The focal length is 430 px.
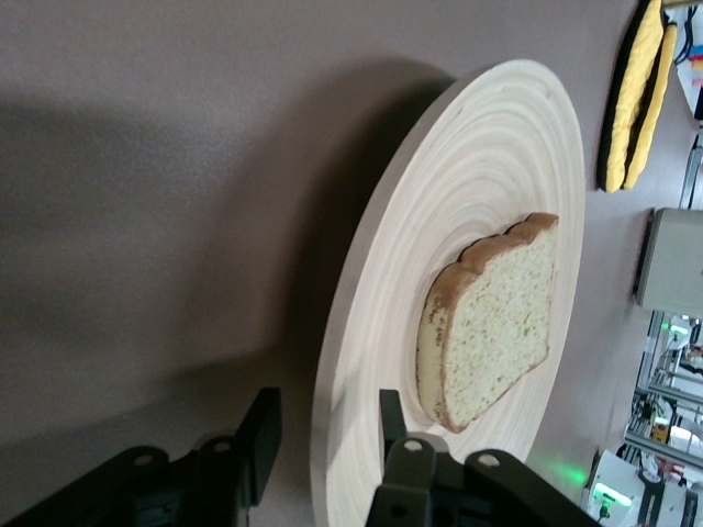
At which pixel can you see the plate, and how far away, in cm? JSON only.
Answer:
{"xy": [483, 188], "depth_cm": 25.1}

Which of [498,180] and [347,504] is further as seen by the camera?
[498,180]

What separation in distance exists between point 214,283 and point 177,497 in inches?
2.73

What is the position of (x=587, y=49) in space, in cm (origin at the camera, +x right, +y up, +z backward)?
(23.0, 21.6, -41.8)

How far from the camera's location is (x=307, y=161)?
0.565 ft

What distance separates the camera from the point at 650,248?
39.39 inches

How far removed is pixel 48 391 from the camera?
0.117 m

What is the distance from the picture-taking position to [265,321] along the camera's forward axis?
0.561ft

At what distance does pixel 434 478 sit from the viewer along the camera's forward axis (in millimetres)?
106

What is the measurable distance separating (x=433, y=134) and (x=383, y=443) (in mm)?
107

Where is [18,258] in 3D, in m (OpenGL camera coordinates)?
(-0.085, 0.002, -0.106)

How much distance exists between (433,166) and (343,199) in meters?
0.042

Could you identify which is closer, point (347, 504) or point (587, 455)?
point (347, 504)

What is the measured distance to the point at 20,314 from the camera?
0.109m

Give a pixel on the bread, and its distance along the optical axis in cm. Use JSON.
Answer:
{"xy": [494, 318], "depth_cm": 26.3}

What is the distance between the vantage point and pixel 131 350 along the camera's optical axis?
132 mm

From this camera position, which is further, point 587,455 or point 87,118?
point 587,455

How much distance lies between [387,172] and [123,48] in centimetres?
8.5

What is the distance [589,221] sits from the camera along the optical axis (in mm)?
552
